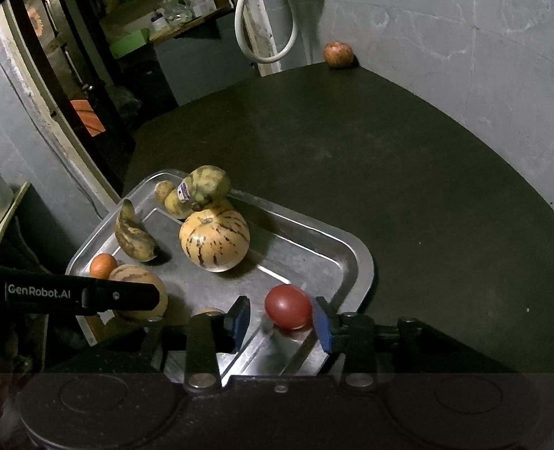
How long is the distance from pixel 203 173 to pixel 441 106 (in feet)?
1.16

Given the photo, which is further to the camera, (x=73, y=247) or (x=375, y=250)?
(x=73, y=247)

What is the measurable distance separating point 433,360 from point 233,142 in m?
0.35

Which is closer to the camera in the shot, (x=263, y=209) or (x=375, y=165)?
(x=263, y=209)

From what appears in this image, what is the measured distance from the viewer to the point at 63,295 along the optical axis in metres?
0.10

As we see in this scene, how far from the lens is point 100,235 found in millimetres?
286

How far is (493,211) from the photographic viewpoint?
0.641ft

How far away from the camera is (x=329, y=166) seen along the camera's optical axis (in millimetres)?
280

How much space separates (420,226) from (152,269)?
0.829ft

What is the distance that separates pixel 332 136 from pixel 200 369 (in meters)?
0.31

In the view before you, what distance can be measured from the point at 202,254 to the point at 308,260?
0.08 meters

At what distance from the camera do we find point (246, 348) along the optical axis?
0.570 feet

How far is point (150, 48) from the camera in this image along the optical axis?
4.786ft

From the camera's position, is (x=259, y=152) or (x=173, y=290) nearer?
(x=173, y=290)

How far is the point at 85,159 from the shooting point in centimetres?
76.9

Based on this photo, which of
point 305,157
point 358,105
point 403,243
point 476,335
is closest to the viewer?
point 476,335

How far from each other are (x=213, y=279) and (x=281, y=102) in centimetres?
31.9

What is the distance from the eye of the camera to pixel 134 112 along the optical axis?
142.3cm

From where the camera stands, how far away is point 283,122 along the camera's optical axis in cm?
36.5

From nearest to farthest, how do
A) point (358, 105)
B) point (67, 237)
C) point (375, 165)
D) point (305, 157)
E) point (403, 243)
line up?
point (403, 243)
point (375, 165)
point (305, 157)
point (358, 105)
point (67, 237)

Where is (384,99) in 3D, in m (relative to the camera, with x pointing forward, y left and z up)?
(0.360, -0.165, 0.196)

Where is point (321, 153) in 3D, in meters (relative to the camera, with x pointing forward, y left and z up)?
(0.299, -0.051, 0.083)

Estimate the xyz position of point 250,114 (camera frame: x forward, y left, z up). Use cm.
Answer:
(40.8, 4.3, 18.0)
